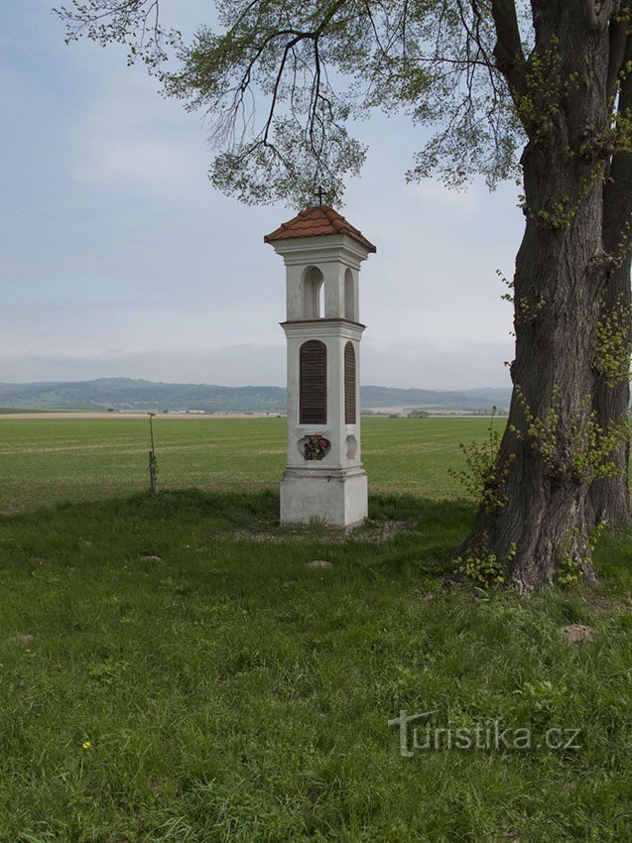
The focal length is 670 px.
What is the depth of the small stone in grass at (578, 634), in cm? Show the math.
Edges: (562, 633), (594, 633)
Actual size: about 24.9 cm
Size in the image = 594 - 562 = 32 px
Depth = focal length * actual size / size in the image = 670 * 24.9 / 32 = 521.3 cm
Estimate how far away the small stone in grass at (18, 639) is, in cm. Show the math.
Edges: (6, 641), (33, 639)
Actual size: about 20.6 cm
Size in the image = sqrt((33 - 6)^2 + (641 - 639)^2) = 27 px
Depth = focal length * actual size / size in the image = 670 * 20.6 / 27 = 511.2 cm
